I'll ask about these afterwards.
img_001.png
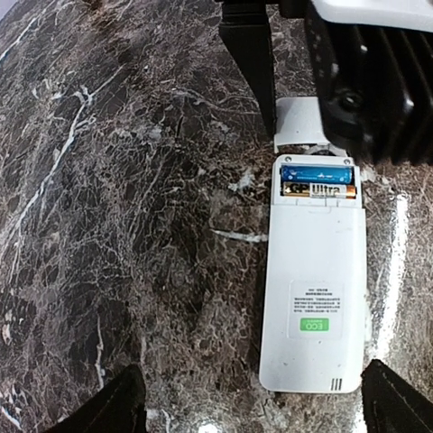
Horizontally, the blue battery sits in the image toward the right.
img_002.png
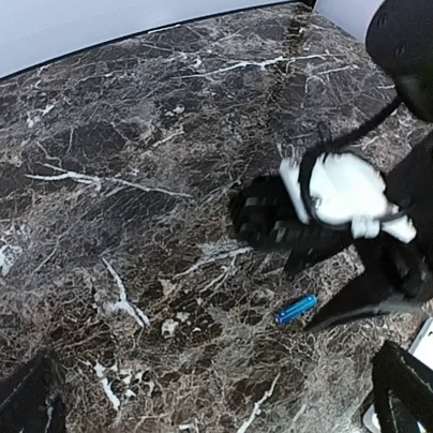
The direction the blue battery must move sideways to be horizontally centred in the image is left.
